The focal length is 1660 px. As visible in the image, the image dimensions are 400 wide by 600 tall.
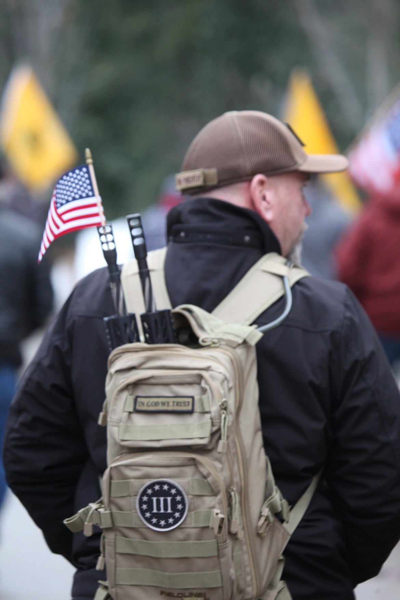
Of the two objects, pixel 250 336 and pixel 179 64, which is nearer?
pixel 250 336

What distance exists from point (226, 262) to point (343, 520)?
820 mm

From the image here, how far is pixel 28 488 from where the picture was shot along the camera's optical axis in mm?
5156

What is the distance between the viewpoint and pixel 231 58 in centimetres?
5272

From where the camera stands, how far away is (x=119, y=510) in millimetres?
4121

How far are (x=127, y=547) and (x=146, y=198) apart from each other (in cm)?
5461

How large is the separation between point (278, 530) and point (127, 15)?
6054 cm

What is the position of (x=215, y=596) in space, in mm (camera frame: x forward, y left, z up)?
(4055, -37, -724)

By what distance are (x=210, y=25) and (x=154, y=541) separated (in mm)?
50776

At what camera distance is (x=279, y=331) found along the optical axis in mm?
4520

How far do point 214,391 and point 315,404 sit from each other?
1.82ft

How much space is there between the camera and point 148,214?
56.4ft

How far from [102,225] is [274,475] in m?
0.88

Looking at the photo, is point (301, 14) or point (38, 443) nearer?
point (38, 443)

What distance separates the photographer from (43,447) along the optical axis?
5055 mm

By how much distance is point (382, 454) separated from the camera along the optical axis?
455 centimetres

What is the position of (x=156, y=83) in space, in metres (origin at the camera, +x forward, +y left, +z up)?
(61.87, 1.64, 8.05)

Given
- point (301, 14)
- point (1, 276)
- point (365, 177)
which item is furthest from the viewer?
point (301, 14)

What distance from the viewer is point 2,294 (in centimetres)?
957

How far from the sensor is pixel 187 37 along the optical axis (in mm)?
61625

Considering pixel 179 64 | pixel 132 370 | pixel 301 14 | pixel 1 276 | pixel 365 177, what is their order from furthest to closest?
pixel 179 64, pixel 301 14, pixel 365 177, pixel 1 276, pixel 132 370

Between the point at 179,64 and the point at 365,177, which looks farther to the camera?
the point at 179,64

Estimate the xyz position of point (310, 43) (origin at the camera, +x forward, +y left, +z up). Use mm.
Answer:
(47812, -3193, 7371)
